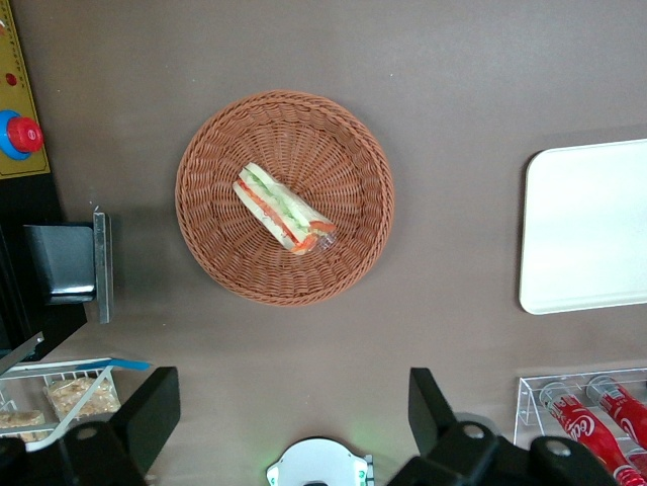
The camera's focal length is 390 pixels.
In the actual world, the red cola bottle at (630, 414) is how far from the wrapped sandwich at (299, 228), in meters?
That's roughly 0.616 m.

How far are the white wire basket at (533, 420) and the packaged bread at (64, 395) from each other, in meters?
Looks like 0.826 m.

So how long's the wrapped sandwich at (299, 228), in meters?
I'd guess 0.159 m.

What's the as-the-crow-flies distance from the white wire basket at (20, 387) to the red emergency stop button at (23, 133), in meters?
It's about 0.454 m.

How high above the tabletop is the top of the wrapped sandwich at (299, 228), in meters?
It reaches 0.134 m.

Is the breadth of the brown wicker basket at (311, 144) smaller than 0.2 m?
No

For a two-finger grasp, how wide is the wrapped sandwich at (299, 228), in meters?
About 0.055 m.

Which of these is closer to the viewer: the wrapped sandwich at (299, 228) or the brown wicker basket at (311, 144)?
The wrapped sandwich is nearer.

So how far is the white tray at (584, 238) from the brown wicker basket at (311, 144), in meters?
Roughly 0.450 m.

